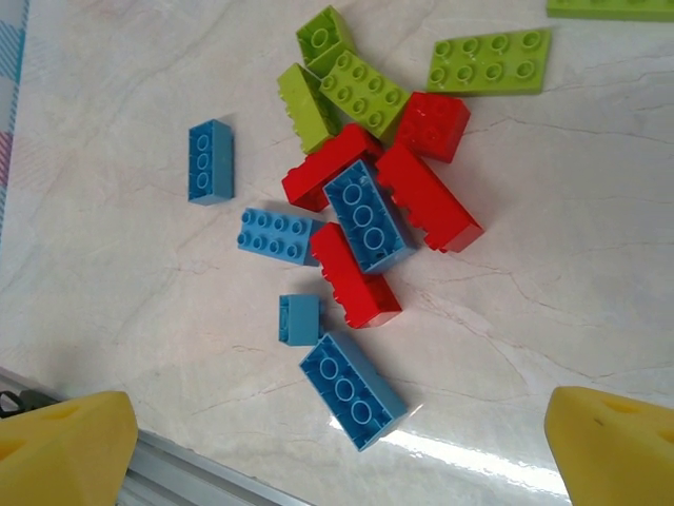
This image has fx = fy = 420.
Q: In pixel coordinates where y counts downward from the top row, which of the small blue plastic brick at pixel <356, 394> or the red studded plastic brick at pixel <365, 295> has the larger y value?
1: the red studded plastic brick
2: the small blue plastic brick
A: 2
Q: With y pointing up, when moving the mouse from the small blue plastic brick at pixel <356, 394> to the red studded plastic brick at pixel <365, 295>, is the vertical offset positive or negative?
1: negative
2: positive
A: 2
